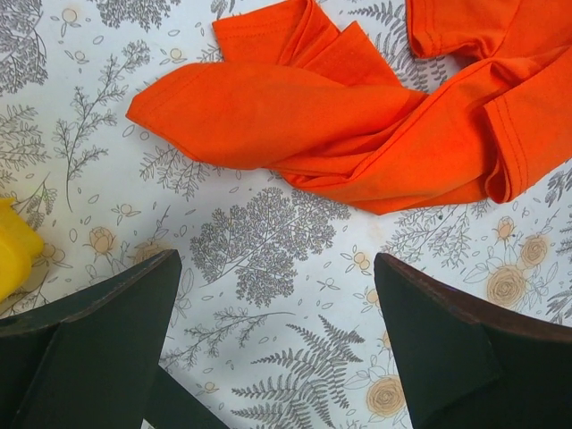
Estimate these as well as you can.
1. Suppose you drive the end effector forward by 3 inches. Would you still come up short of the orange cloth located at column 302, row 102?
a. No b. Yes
b
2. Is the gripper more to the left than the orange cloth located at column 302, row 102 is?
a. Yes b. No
a
